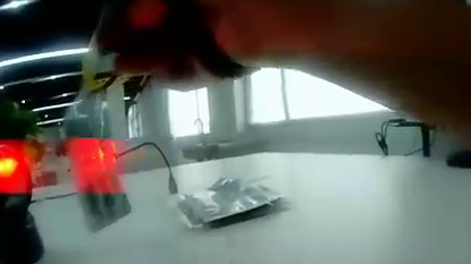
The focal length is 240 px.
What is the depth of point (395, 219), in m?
0.26
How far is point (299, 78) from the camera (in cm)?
181.9
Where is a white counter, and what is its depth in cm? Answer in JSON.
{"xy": [410, 232], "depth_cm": 21.6}
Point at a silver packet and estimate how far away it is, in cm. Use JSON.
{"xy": [229, 202], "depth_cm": 37.6}
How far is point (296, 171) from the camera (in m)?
0.68
